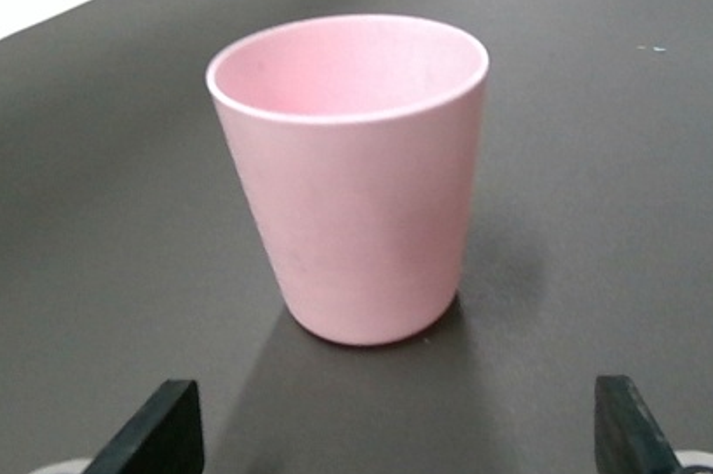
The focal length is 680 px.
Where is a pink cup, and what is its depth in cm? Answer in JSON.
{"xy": [328, 196], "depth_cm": 16.6}
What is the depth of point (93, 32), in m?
0.467
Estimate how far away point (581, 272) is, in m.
0.231
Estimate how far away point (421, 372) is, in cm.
19.4
